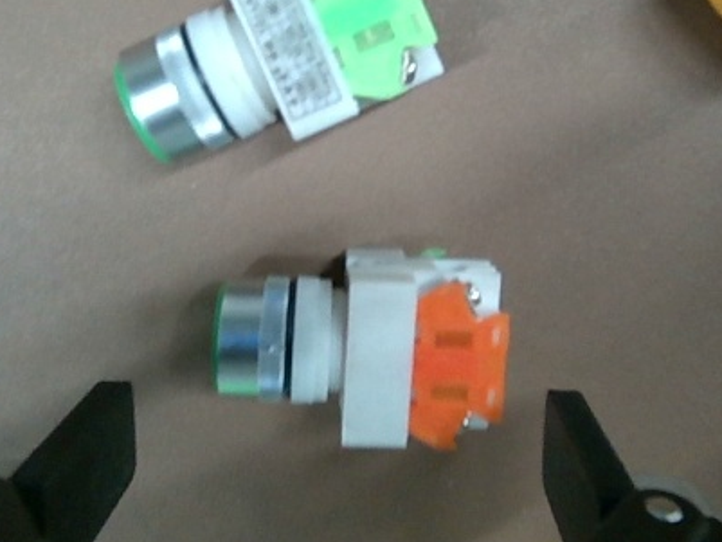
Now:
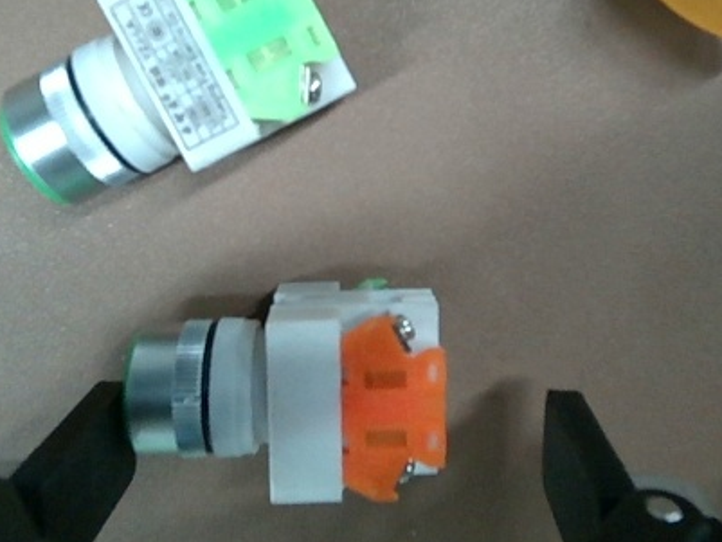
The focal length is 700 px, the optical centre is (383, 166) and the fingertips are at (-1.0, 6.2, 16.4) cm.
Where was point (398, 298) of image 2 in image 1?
[462, 267]
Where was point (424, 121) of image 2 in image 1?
[491, 106]
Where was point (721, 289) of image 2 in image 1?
out of view
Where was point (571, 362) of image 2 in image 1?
[604, 337]
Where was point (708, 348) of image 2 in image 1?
out of view
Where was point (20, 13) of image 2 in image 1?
out of view
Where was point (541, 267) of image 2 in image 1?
[586, 247]
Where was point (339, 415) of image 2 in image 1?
[410, 369]
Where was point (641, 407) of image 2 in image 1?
[664, 381]
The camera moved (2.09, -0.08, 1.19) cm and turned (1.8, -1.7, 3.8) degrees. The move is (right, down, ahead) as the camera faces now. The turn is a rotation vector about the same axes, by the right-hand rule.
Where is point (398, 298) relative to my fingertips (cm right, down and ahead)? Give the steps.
Same point in image 1: (462, 267)
Lens distortion: small
Without the rotation = (462, 267) rotated by (-1.8, 1.7, -3.8) degrees = (491, 284)
Disparity in x = 491 - 398 = 93 px
Pixels from centre = 491 - 383 = 108 px
Depth = (focal length × move right - pixels from centre × move ahead) / disparity = (700 × 2.09 - 108 × 1.19) / 93 = (1463 - 128.52) / 93 = 1334.48 / 93 = 14.3 cm
Right of the camera = (x - centre x) × depth / focal length = (398 - 383) × 14.3 / 700 = 0.3 cm
Down from the camera = (y - centre y) × depth / focal length = (298 - 166) × 14.3 / 700 = 2.7 cm
From the fingertips = (right, down, depth) - fingertips = (0.3, 2.7, 14.3) - (-1.0, 6.2, 16.4) = (1.3, -3.5, -2.1) cm
Would closing now pinch that exact spot? no
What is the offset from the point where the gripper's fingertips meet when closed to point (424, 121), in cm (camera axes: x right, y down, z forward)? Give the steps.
Same point in image 1: (491, 106)
Lens distortion: small
Without the rotation = (491, 106) rotated by (-1.8, 1.7, -3.8) degrees = (509, 120)
Disparity in x = 509 - 424 = 85 px
Pixels from centre = 509 - 383 = 126 px
Depth = (focal length × move right - pixels from centre × move ahead) / disparity = (700 × 2.09 - 126 × 1.19) / 85 = (1463 - 149.94) / 85 = 1313.06 / 85 = 15.4 cm
Right of the camera = (x - centre x) × depth / focal length = (424 - 383) × 15.4 / 700 = 0.9 cm
Down from the camera = (y - centre y) × depth / focal length = (121 - 166) × 15.4 / 700 = -1.0 cm
From the fingertips = (right, down, depth) - fingertips = (0.9, -1.0, 15.4) - (-1.0, 6.2, 16.4) = (1.9, -7.2, -1.0) cm
Would closing now pinch that exact spot? no
